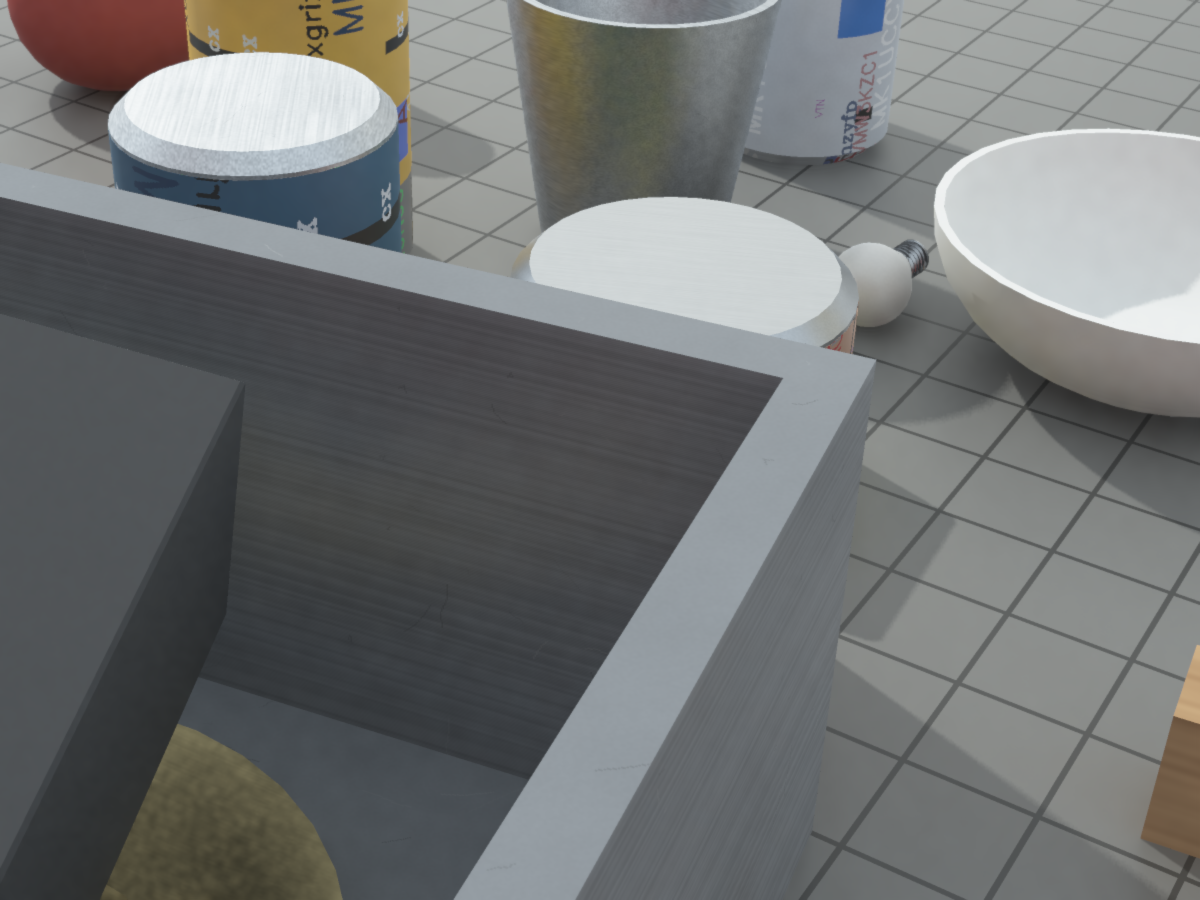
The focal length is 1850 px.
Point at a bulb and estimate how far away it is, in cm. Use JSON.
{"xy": [884, 278], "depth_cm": 58.0}
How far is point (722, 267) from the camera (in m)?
0.39
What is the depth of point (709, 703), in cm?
27.5
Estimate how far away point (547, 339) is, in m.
0.35
